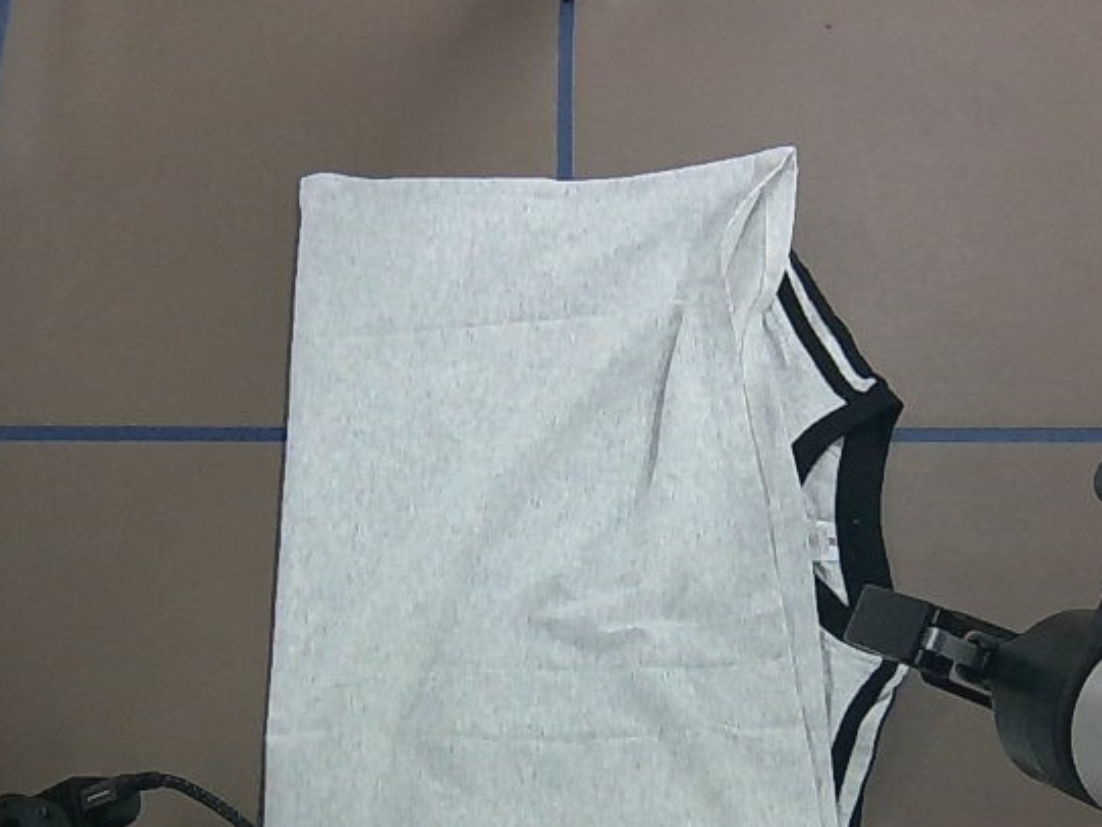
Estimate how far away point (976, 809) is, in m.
0.818
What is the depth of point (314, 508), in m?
0.864
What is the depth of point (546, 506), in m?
0.874
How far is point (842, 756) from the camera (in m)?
0.816
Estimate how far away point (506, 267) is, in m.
0.927
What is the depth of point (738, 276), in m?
0.901
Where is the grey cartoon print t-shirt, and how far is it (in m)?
(571, 709), 0.827 m
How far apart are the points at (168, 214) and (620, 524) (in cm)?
37.8
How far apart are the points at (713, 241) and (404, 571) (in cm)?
28.6
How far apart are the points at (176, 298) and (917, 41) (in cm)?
54.8
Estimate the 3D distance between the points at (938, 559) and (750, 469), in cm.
12.7
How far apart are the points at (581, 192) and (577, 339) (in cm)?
11.0
